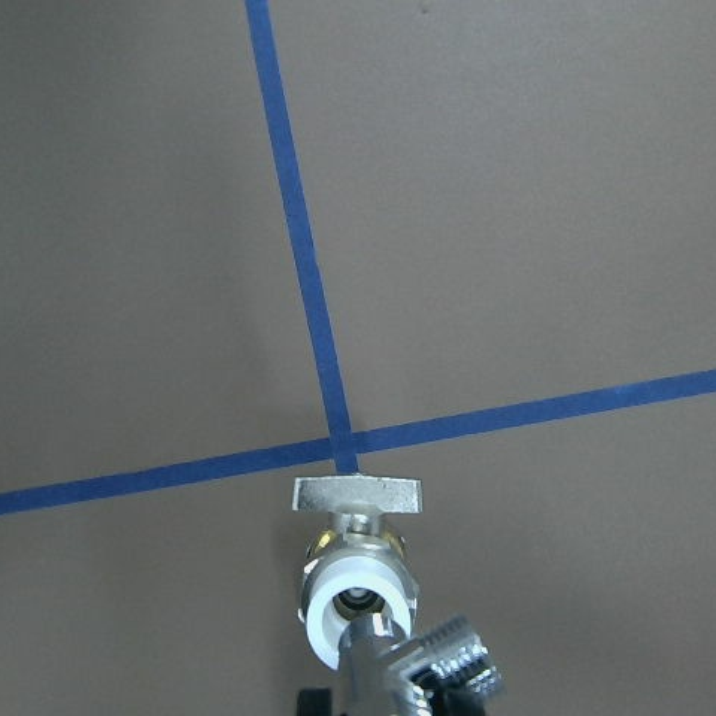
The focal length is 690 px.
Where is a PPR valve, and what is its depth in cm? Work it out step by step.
Pixel: (355, 575)
Edge pixels: (304, 574), (408, 568)
Size in the image = √((408 - 304)² + (574 - 568)²) = 104 px
True size ≈ 3.6 cm
Depth = focal length · true size / size in the image = 690 · 3.6 / 104 = 23.9 cm
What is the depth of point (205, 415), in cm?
32.2
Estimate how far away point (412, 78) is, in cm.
31.9
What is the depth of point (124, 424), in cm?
32.4
